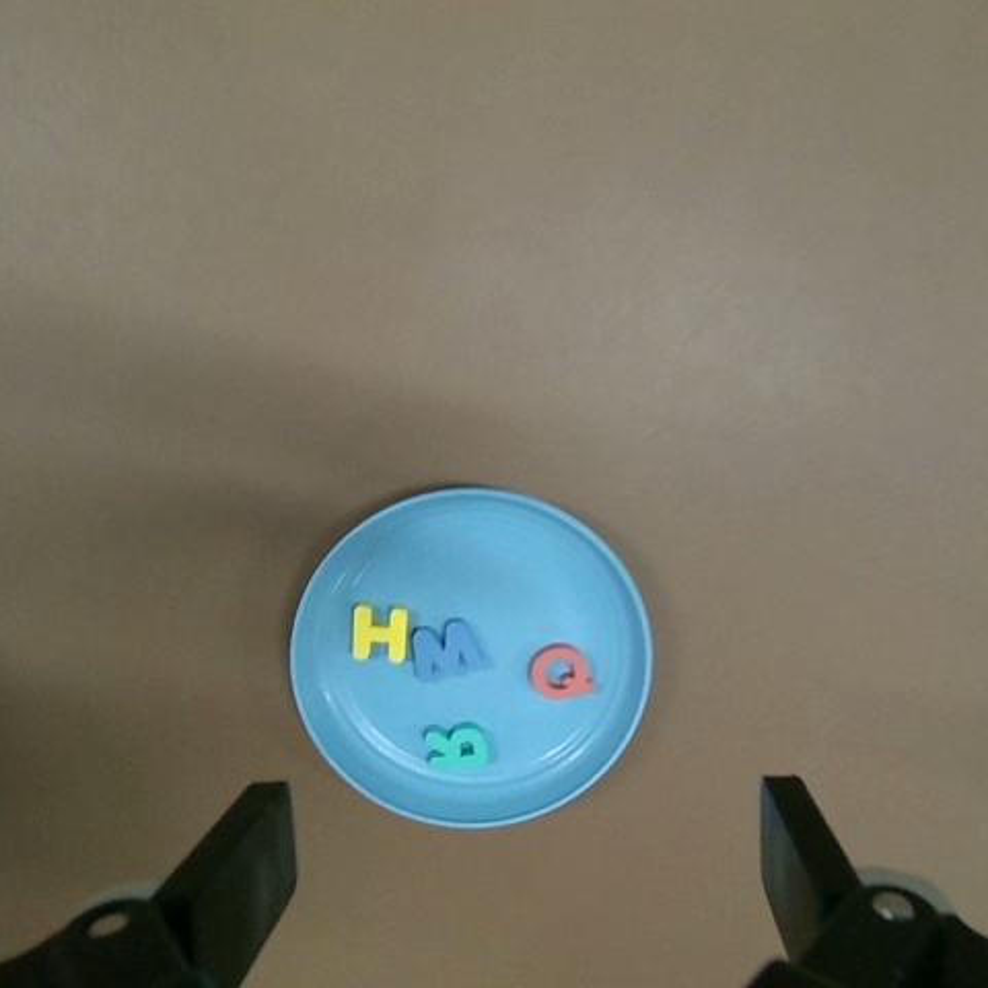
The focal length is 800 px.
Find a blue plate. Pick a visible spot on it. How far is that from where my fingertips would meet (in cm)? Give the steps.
Where the fingertips would meet: pixel (528, 787), depth ≈ 16.4 cm
Blue plate: pixel (474, 649), depth ≈ 45.0 cm
Forward = object depth - fingertip depth = 45.0 - 16.4 = 28.6 cm
Right of the fingertips ≈ -4.9 cm
Down from the fingertips ≈ 2.6 cm
Distance = sqrt(forward^2 + right^2 + down^2) = sqrt(28.6^2 + (-4.9)^2 + 2.6^2) = 29.1 cm
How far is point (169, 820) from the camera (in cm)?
46.9
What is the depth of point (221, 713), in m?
0.459
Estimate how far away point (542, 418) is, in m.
0.440
